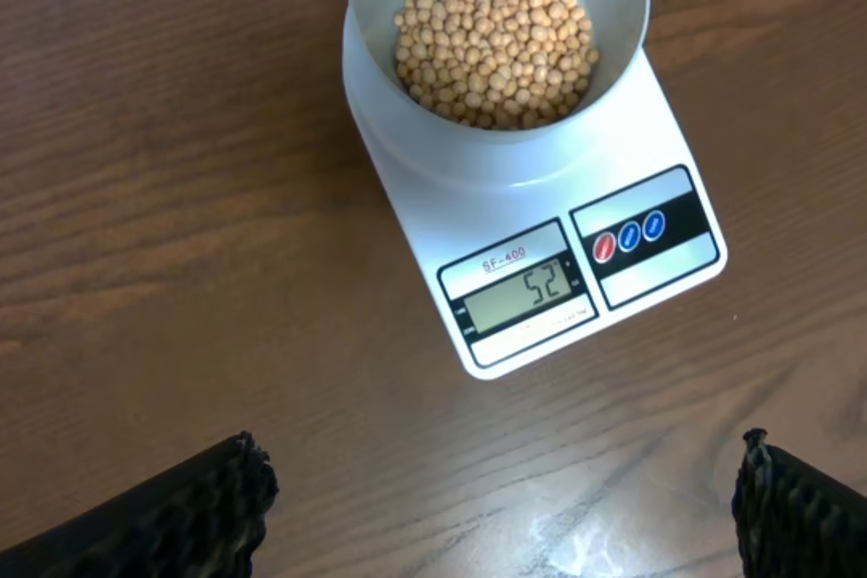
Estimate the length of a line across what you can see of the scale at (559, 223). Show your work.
Actual span ≈ 15.0 cm
Opposite edges: (393, 204), (658, 86)
Span in pixels = √((658 − 393)² + (204 − 86)²) = 290 px
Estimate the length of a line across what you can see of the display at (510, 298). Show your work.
Actual span ≈ 5.2 cm
Opposite edges: (470, 317), (564, 275)
Span in pixels = √((564 − 470)² + (317 − 275)²) = 103 px
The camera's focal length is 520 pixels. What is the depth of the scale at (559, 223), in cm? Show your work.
Depth = focal length × actual span / span in pixels = 520 × 15.0 / 290 = 26.9 cm
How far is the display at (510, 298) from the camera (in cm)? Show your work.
Depth = focal length × actual span / span in pixels = 520 × 5.2 / 103 = 26.3 cm
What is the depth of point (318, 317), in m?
0.270
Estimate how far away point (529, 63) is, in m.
0.236
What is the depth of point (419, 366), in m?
0.273
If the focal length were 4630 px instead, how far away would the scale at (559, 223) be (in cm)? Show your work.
Depth = focal length × actual span / span in pixels = 4630 × 15.0 / 290 = 239.5 cm
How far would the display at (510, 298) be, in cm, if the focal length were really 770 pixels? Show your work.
Depth = focal length × actual span / span in pixels = 770 × 5.2 / 103 = 38.9 cm
